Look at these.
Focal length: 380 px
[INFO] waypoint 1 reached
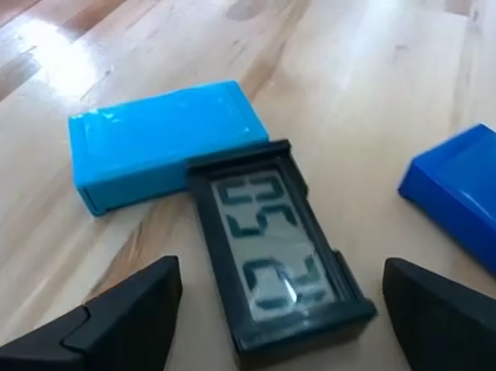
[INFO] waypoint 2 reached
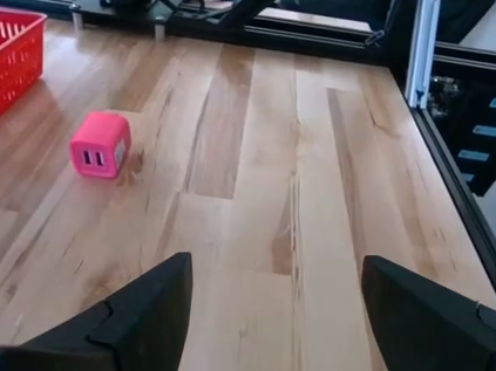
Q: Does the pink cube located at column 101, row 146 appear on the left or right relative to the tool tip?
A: left
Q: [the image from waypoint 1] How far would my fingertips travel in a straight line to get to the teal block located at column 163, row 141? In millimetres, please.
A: 56
